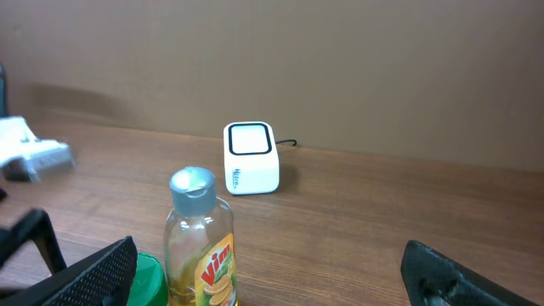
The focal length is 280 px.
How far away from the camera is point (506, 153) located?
54.4 centimetres

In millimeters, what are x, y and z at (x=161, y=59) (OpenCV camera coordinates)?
(-252, -219, 643)

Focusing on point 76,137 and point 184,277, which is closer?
point 184,277

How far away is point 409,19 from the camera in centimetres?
48.8

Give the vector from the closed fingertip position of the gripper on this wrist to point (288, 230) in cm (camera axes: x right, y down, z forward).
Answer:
(2.7, 7.5, 29.1)

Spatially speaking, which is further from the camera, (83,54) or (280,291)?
(83,54)

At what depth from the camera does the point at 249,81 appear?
2.011 feet

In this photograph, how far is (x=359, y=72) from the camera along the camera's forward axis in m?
0.547

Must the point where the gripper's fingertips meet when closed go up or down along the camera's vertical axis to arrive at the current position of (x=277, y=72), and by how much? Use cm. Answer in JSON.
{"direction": "up", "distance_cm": 20.5}

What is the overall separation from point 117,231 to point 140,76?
434 millimetres

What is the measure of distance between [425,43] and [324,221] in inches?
14.72

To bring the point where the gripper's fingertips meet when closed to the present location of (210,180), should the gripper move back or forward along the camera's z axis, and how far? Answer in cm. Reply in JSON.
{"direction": "forward", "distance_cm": 10.0}

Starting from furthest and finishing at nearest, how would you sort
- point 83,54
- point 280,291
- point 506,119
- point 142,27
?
point 83,54 > point 142,27 > point 506,119 > point 280,291

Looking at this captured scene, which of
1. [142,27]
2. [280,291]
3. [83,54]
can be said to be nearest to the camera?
[280,291]

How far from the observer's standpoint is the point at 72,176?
519mm

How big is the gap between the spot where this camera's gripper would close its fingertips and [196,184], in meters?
0.107

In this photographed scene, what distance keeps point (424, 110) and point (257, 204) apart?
38.3cm

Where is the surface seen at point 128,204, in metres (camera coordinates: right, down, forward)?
(-0.225, 0.083, 0.438)

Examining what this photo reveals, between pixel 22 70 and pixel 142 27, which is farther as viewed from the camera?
pixel 22 70

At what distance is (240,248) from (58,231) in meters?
0.259

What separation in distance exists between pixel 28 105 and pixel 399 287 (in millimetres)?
1046

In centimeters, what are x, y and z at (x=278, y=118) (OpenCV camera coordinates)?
(2.1, -7.7, 63.4)

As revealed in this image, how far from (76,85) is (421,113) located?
85.6 centimetres

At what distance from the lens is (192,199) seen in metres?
0.187

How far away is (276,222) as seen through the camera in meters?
0.403

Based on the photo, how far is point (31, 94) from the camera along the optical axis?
794 millimetres

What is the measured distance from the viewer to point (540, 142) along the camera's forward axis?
0.520 m
